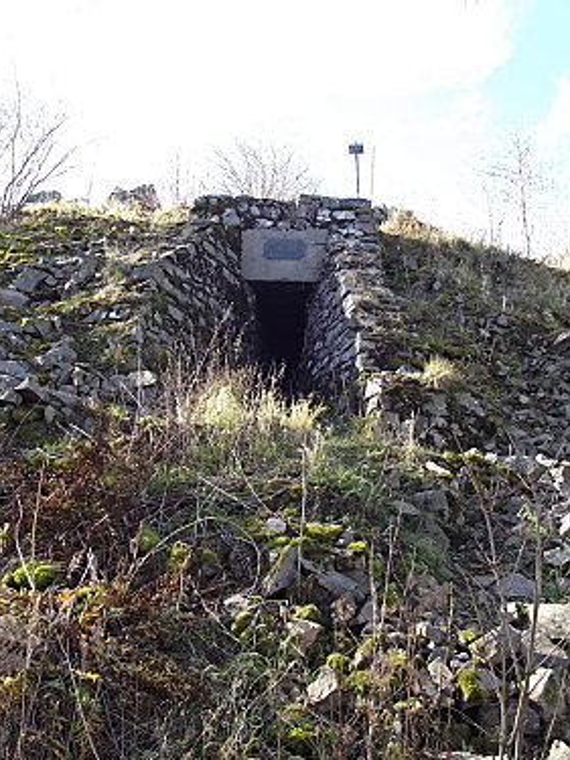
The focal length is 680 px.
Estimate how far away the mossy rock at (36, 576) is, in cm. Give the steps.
Edges: (6, 573), (60, 576)
Physical size ≈ 26.1 cm
Size in pixels = √((60 - 6)² + (576 - 573)²) = 54 px
Depth = focal length × physical size / size in pixels = 680 × 26.1 / 54 = 328.7 cm
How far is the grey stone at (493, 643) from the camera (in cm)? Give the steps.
Edges: (473, 657), (521, 634)
Physical size ≈ 22.6 cm
Size in pixels = √((521 - 473)² + (657 - 634)²) = 53 px
Depth = focal length × physical size / size in pixels = 680 × 22.6 / 53 = 290.0 cm
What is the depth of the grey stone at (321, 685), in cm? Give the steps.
Edges: (306, 698), (338, 675)
Physical size ≈ 16.1 cm
Size in pixels = √((338 - 306)² + (698 - 675)²) = 39 px
Depth = focal length × physical size / size in pixels = 680 × 16.1 / 39 = 280.7 cm
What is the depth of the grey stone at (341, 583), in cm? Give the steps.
Edges: (317, 573), (364, 597)
Physical size ≈ 26.2 cm
Size in pixels = √((364 - 317)² + (597 - 573)²) = 53 px
Depth = focal length × physical size / size in pixels = 680 × 26.2 / 53 = 336.2 cm
